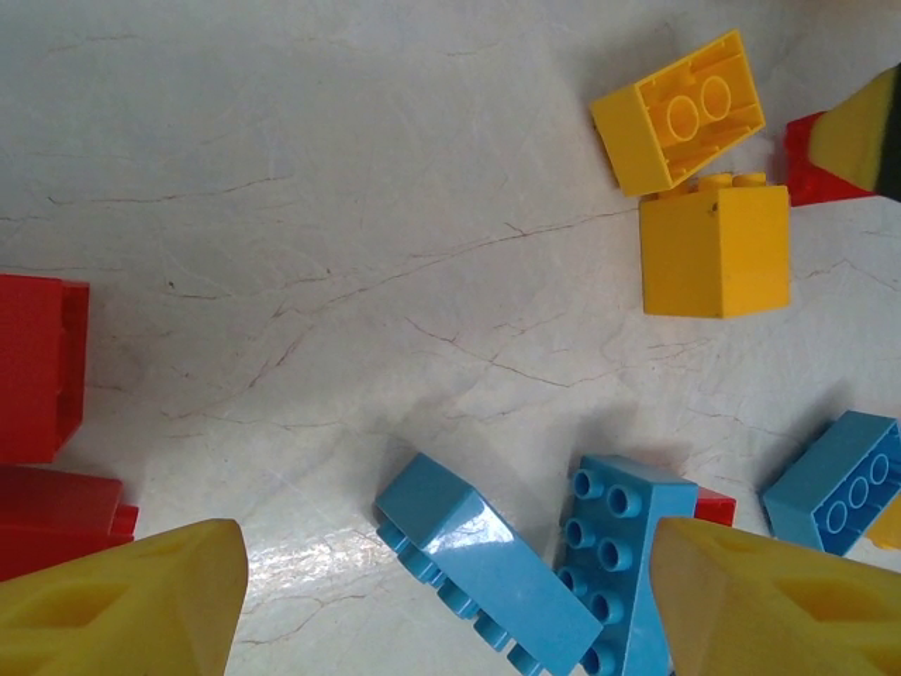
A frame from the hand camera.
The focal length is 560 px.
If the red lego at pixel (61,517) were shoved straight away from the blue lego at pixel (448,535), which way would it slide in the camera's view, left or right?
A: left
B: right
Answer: A
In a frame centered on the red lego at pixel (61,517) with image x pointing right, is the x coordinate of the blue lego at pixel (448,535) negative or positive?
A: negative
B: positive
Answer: B
